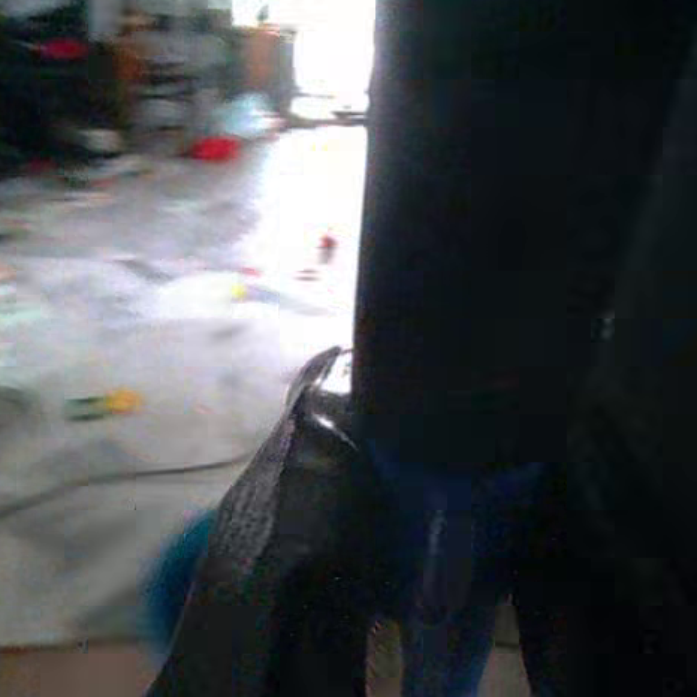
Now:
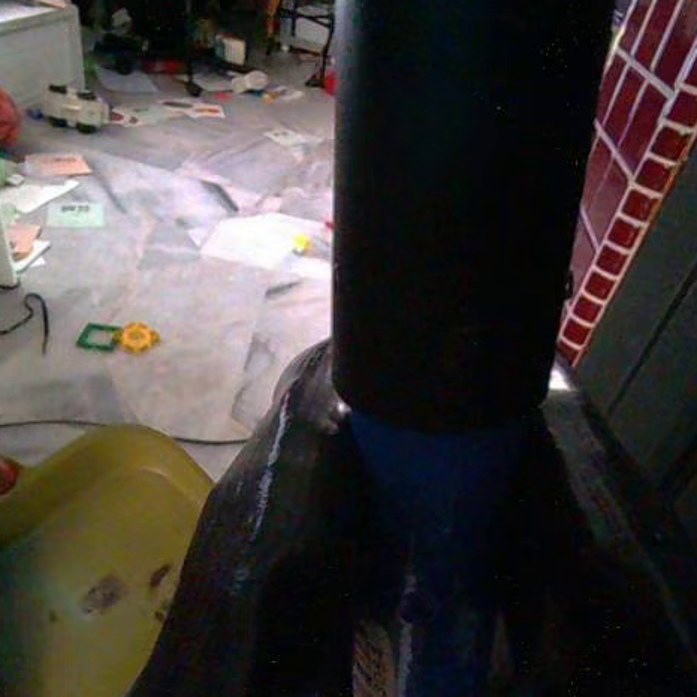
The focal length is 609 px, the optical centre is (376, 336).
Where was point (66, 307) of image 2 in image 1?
[43, 392]
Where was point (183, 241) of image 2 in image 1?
[124, 314]
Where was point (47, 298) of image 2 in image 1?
[23, 389]
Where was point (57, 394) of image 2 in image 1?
[69, 462]
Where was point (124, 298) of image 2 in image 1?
[93, 372]
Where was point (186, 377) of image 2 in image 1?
[176, 421]
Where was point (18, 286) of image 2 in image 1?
out of view
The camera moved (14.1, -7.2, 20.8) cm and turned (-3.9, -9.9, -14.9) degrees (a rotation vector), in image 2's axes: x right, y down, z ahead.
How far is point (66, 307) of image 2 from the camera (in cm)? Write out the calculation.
Same point in image 1: (43, 392)
Lens distortion: small
With the camera's turn undone = (43, 392) rotated by (3.9, 9.9, 14.9) degrees = (170, 280)
Parallax in x = 170 - 66 = 104 px
Pixels from centre = 170 - 376 = -206 px
Depth = (focal length * move right - pixels from centre * move ahead) / parallax = (609 * 14.1 - (-206) * 20.8) / 104 = (8586.9 - (-4284.8)) / 104 = 12871.7 / 104 = 123.8 cm
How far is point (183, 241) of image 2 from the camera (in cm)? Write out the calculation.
Same point in image 1: (124, 314)
Lens distortion: small
With the camera's turn undone = (124, 314) rotated by (3.9, 9.9, 14.9) degrees = (256, 227)
Parallax in x = 256 - 183 = 73 px
Pixels from centre = 256 - 376 = -120 px
Depth = (focal length * move right - pixels from centre * move ahead) / parallax = (609 * 14.1 - (-120) * 20.8) / 73 = (8586.9 - (-2496)) / 73 = 11082.9 / 73 = 151.8 cm
